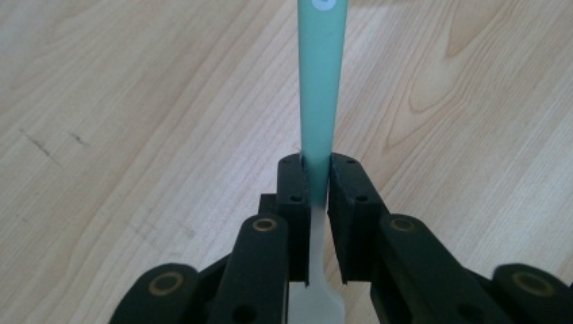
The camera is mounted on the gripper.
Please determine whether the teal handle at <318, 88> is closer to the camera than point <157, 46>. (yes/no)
yes
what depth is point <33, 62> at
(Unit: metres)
Close to 0.207 m.
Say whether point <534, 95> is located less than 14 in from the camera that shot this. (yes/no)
yes
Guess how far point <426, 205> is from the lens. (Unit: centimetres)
It's about 17.8 cm away.
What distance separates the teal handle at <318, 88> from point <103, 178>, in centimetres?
17.7 cm
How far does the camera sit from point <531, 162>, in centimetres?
It's 17.5 cm away.
